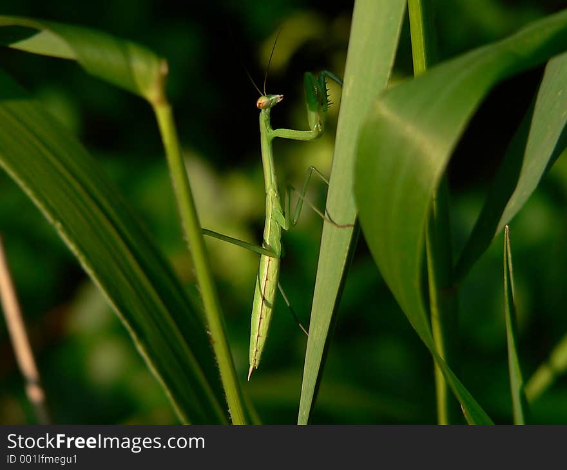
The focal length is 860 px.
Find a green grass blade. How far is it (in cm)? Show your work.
Position in the image: (511, 337)
Endpoints: (506, 225), (519, 422)
Span in the image = sqrt((519 - 506)**2 + (422 - 225)**2) = 197 px
True span ~ 4.7 cm
Distance = focal length * true span / span in the image = 860 * 4.7 / 197 = 20.5 cm
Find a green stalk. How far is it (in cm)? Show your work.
Position in the image: (200, 257)
Endpoints: (159, 97), (239, 422)
Span in the image = sqrt((239 - 159)**2 + (422 - 97)**2) = 335 px
True span ~ 6.8 cm
Distance = focal length * true span / span in the image = 860 * 6.8 / 335 = 17.5 cm
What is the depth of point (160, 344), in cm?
19.4
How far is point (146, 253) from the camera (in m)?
0.19
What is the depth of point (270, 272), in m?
0.29
